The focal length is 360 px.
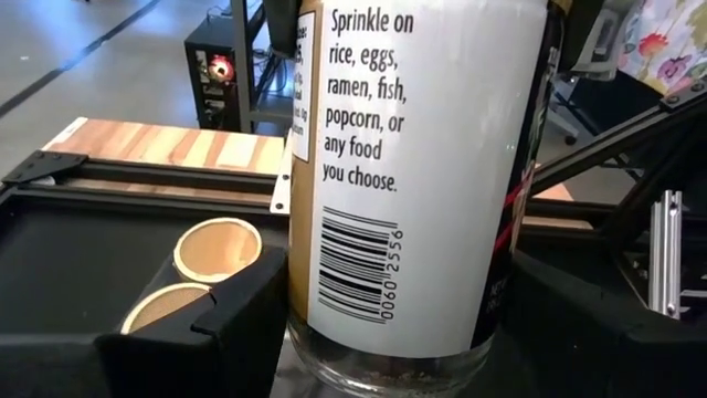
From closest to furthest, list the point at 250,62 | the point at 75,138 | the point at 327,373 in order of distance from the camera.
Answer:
1. the point at 327,373
2. the point at 75,138
3. the point at 250,62

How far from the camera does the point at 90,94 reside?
2090 mm

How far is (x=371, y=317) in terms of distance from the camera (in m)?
0.079

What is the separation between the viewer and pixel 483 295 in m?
0.080

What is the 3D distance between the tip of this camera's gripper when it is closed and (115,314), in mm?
323

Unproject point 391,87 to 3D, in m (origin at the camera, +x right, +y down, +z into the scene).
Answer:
(0.007, -0.021, 0.067)

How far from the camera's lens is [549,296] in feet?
0.245

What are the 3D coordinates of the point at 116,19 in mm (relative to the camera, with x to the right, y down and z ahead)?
(-2047, -1558, 3010)

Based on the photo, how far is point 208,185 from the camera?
44.4 cm

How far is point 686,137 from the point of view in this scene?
35.9cm

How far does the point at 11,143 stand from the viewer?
5.559 ft

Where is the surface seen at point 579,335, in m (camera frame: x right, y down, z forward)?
(0.042, 0.025, 0.066)

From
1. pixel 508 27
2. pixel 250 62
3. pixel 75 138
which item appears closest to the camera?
pixel 508 27

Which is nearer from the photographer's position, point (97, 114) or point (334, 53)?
point (334, 53)

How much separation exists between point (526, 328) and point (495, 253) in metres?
0.022

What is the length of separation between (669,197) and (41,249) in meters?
0.680

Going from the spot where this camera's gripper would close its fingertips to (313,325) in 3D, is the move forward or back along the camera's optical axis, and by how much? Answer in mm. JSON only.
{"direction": "back", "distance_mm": 22}

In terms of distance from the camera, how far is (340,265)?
0.079m

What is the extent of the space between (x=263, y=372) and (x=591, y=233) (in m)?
0.515

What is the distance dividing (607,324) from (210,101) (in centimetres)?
206.3

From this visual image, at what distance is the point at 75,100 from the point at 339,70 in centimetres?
260.2

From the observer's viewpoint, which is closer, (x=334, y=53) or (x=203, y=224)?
(x=334, y=53)

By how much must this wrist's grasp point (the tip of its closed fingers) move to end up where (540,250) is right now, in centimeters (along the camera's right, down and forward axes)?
(22.6, 4.3, 34.6)

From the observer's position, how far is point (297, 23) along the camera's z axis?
0.260 feet

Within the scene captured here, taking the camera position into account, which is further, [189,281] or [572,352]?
[189,281]

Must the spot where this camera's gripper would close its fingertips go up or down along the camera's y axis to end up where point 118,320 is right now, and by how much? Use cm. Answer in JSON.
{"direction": "down", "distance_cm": 8.7}

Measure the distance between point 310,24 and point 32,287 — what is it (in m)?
0.406
